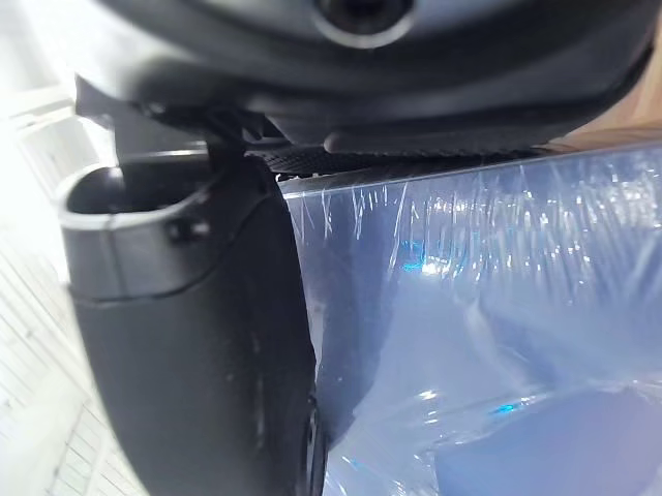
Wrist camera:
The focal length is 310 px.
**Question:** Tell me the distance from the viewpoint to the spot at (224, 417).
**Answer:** 5.7 centimeters

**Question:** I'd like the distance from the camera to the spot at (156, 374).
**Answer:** 4.7 centimeters

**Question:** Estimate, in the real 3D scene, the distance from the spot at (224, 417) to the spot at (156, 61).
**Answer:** 6.1 centimeters

